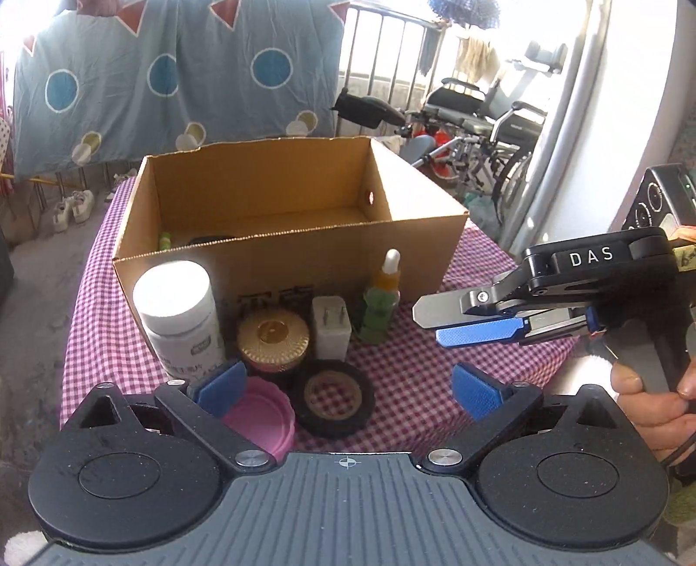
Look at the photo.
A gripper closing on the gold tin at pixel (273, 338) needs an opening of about 5.1 cm.
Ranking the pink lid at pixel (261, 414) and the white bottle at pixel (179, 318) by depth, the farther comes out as the pink lid.
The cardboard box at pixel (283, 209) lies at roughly 41.9 cm from the camera.
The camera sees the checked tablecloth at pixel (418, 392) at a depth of 25.5 cm.
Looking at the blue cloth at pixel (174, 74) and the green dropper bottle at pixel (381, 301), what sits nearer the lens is the green dropper bottle.
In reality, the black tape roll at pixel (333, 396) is 6.2 cm wide.
